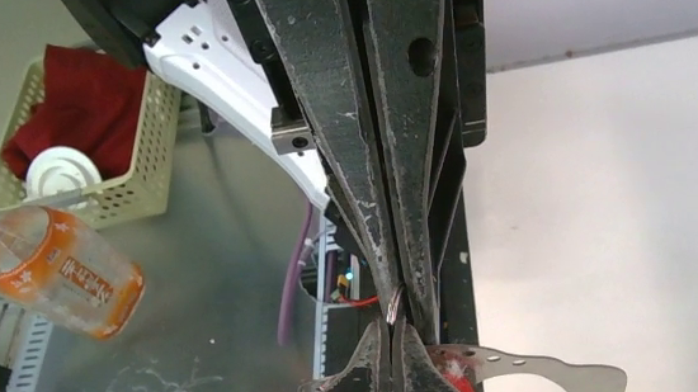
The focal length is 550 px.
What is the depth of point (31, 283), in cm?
50.4
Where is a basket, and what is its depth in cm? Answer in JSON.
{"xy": [128, 197], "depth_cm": 65.8}
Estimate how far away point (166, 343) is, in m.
0.600
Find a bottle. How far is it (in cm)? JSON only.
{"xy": [50, 265], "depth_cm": 51.3}
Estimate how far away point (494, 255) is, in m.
0.568
